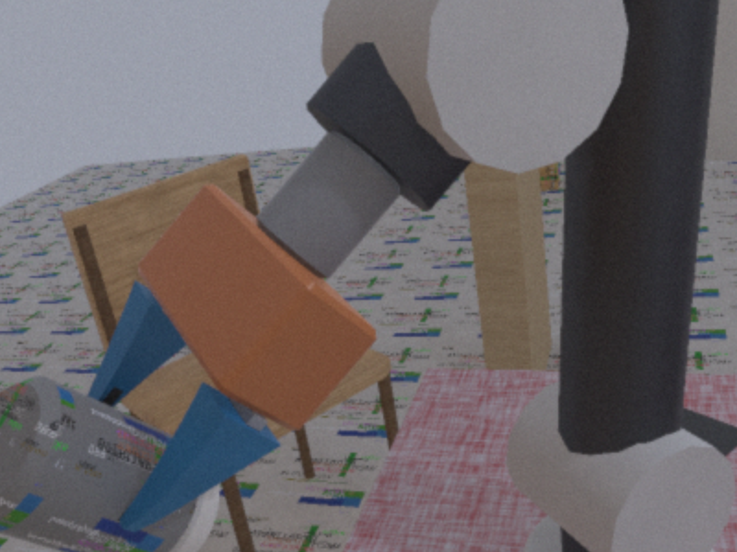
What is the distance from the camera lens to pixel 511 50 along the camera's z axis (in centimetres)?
33.7

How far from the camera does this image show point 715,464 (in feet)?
1.67

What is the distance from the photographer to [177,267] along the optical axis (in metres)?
0.39

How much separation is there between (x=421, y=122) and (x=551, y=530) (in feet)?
1.27

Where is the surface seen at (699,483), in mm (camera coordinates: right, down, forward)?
(206, 129, 508)

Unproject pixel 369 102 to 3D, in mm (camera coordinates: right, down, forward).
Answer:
(0, -76, 352)

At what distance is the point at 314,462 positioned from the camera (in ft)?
6.98

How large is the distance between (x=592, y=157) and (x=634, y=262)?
64mm

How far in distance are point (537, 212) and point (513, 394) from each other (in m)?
1.45

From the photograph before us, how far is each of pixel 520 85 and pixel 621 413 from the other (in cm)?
24.1

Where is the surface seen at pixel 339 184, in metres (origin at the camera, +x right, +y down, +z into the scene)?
(-0.013, -0.041, 0.367)

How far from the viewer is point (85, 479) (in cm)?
34.9

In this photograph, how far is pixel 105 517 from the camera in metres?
0.36

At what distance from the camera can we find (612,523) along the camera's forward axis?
487mm

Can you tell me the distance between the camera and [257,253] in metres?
0.36

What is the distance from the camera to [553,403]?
22.19 inches
